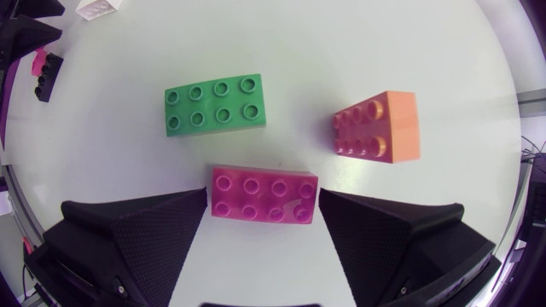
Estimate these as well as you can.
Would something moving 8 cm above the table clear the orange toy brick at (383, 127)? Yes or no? Yes.
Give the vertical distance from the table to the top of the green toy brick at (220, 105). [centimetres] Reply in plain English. Its top is 2.3 cm up.
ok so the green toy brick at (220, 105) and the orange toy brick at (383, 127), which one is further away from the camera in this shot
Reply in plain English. The green toy brick sits farther back.
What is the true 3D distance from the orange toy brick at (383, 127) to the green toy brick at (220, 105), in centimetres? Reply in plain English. It comes to 8.7 cm.
